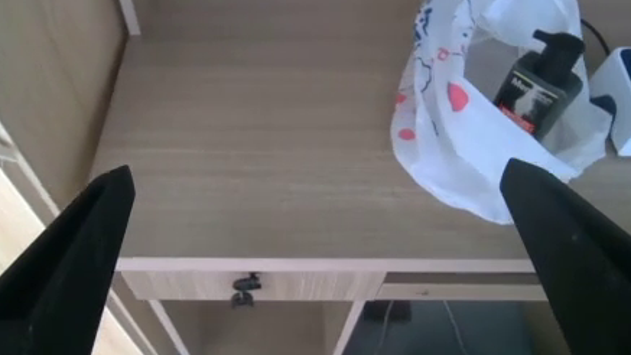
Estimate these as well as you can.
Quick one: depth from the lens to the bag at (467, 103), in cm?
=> It's 44.3 centimeters away.
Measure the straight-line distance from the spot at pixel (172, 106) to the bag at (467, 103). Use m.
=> Best guess: 0.311 meters.
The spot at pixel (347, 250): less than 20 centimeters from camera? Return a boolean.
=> false
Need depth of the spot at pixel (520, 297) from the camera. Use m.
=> Depth: 0.586 meters.
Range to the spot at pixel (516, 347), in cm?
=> 111.8 centimeters from the camera.
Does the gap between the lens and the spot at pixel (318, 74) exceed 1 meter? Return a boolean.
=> false
